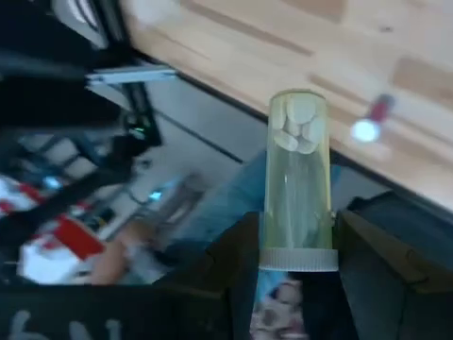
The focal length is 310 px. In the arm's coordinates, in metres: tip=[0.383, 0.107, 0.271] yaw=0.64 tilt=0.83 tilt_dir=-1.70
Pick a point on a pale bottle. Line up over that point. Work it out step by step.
Pale bottle: pixel (295, 175)
Spot straight below the gripper: (297, 223)
Gap right in the image ≈ -0.008 m
Gap up in the image ≈ 0.015 m
Image right, in the arm's axes = (cos(yaw), sin(yaw)) = (cos(0.64), sin(0.64)) = (0.802, 0.597)
Image up, in the arm's axes = (-sin(yaw), cos(yaw)) = (-0.597, 0.802)
Move = gap right × image right + gap up × image up = -0.008 × (0.802, 0.597) + 0.015 × (-0.597, 0.802) = (-0.015, 0.007) m
New position = tip + move = (0.383, 0.107) + (-0.015, 0.007) = (0.368, 0.114) m
Length of the move = √((-0.015)² + 0.007²) = 0.017 m
Lined up before the move (within 0.02 m)? 0.017 < 0.02, so yes
